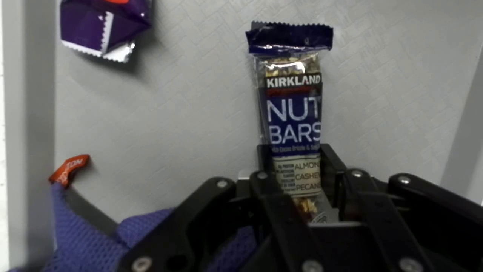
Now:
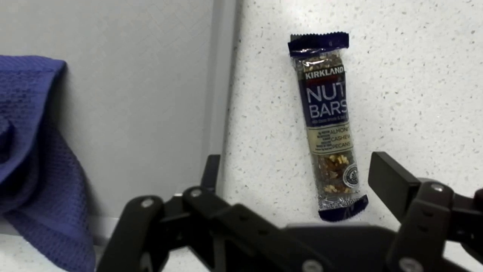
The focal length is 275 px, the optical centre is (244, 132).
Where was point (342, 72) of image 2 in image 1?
moved
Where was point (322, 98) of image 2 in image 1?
moved
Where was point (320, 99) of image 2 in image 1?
moved
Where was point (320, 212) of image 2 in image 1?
out of view
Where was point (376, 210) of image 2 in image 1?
out of view
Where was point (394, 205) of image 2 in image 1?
on the gripper
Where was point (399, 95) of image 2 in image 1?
out of view
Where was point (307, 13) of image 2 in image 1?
out of view
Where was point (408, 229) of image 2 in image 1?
on the gripper
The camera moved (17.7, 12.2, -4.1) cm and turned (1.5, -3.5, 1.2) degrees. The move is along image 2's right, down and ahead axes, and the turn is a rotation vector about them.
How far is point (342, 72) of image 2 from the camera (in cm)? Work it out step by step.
Same point in image 1: it moved, so can't triangulate
Depth by eye ~ 21.6 cm
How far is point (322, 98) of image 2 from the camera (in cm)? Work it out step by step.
Same point in image 1: it moved, so can't triangulate
Depth by eye ~ 21.8 cm
